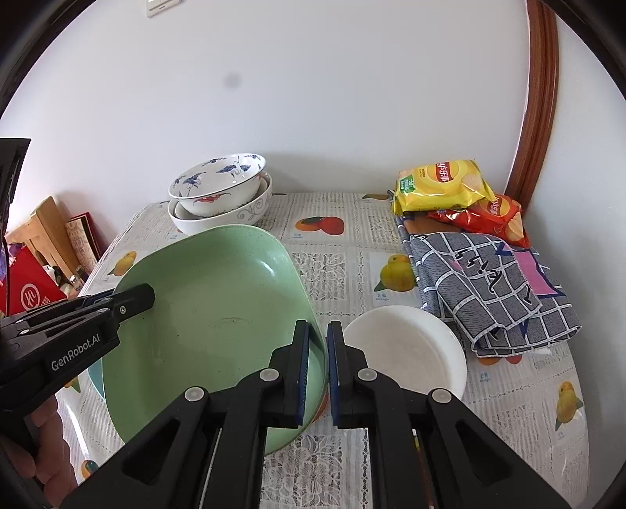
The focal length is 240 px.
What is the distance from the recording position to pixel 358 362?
0.288ft

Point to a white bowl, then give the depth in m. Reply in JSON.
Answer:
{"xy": [407, 352], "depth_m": 0.222}

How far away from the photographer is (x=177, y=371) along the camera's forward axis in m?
0.131

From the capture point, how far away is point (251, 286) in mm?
161

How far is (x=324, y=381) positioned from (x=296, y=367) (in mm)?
29

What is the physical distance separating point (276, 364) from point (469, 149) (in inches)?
22.78

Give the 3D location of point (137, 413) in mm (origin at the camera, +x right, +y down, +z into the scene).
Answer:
(-118, 96, 102)

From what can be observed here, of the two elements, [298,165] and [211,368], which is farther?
[298,165]

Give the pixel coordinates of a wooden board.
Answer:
[51, 231]

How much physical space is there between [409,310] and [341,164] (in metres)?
0.360

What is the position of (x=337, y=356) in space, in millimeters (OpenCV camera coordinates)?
(8, 35, 89)

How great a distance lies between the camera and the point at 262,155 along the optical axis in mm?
459

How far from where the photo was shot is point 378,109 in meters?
0.389

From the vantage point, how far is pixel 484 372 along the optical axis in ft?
0.717

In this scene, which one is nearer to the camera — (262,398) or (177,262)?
(262,398)

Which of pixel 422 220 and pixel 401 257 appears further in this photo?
pixel 422 220

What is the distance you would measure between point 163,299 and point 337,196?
1.330 feet

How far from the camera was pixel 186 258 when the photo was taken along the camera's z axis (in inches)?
6.21

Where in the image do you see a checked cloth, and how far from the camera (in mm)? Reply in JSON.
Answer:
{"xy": [489, 282], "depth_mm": 275}

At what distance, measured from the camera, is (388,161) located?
46.0 centimetres
